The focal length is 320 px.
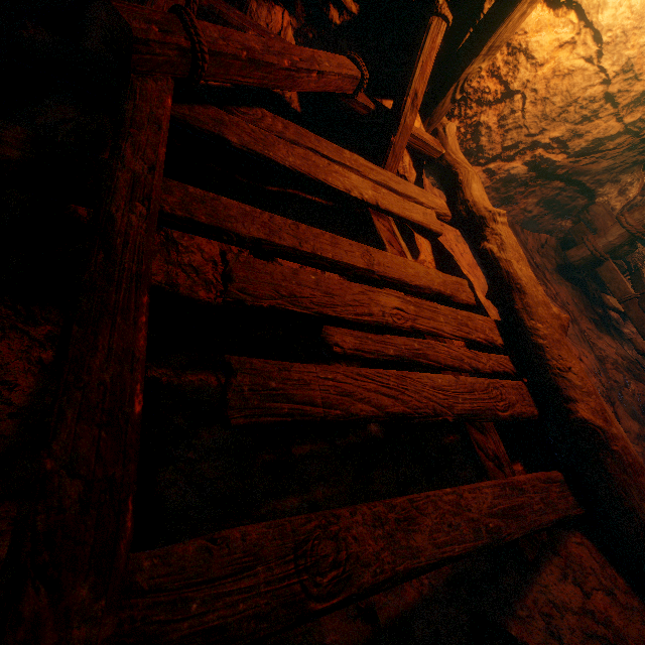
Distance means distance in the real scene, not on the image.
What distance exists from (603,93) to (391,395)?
4352mm

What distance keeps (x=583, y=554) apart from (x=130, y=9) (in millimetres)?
3225

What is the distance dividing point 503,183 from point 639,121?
1.44 meters

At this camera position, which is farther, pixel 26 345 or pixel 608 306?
pixel 608 306

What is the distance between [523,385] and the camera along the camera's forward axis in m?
2.14

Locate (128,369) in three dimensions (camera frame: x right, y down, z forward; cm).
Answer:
(-46, 11, 76)

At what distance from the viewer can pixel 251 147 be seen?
5.99 ft

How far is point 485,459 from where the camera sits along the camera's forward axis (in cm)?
170

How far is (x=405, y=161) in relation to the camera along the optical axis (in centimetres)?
314

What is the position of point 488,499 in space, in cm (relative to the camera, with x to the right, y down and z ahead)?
(74, 79, 144)

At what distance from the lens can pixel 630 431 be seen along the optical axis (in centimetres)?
378

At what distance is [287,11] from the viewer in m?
2.60

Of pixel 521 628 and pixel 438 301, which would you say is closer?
pixel 521 628

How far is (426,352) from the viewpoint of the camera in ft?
5.82

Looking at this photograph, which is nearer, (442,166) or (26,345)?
(26,345)

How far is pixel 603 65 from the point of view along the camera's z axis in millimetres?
3213

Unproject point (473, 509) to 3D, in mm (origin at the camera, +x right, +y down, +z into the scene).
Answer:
(640, 794, 1369)

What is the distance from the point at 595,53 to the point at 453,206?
83.8 inches

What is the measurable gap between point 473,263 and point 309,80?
2.99m

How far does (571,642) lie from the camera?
4.70 feet

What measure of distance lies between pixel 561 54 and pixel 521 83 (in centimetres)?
37

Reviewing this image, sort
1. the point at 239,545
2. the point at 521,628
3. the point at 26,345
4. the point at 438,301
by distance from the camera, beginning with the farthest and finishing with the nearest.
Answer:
1. the point at 438,301
2. the point at 521,628
3. the point at 26,345
4. the point at 239,545

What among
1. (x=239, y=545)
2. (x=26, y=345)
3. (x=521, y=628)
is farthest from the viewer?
(x=521, y=628)
